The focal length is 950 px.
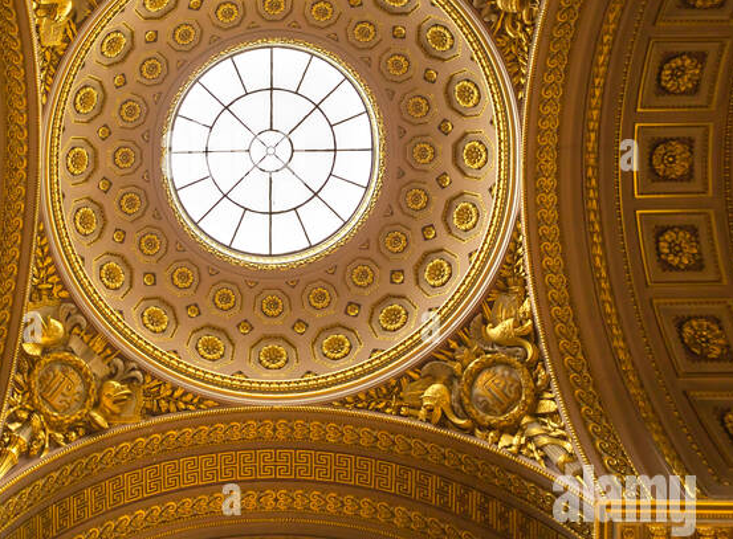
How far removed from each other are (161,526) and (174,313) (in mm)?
2939

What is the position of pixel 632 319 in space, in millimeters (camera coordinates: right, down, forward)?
(3400, 632, 13100)

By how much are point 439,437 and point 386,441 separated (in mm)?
793

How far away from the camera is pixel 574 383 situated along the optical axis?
12800 millimetres

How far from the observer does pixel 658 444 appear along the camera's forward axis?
12194 mm

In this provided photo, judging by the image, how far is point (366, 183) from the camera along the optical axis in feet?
46.3

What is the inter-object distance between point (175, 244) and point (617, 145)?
243 inches

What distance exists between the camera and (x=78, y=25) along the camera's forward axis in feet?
39.4

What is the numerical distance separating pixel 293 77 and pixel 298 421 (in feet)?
16.4

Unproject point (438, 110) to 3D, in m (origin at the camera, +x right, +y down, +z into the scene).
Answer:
(0.96, -2.23, 13.48)

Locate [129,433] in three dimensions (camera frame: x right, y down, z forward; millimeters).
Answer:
(-3190, 2200, 12594)

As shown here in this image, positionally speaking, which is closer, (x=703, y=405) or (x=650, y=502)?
(x=650, y=502)

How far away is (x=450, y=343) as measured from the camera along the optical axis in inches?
521

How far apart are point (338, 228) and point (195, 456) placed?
388cm

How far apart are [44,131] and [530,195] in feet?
21.2

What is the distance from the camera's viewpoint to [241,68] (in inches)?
547

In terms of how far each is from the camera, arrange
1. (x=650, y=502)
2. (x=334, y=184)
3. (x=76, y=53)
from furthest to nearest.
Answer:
1. (x=334, y=184)
2. (x=76, y=53)
3. (x=650, y=502)

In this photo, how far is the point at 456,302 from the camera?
525 inches

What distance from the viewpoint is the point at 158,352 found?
42.6ft

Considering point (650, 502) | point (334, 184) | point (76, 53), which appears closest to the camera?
point (650, 502)

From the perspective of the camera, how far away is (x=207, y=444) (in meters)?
13.2

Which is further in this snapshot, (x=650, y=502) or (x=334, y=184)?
(x=334, y=184)

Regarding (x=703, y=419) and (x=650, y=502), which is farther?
(x=703, y=419)
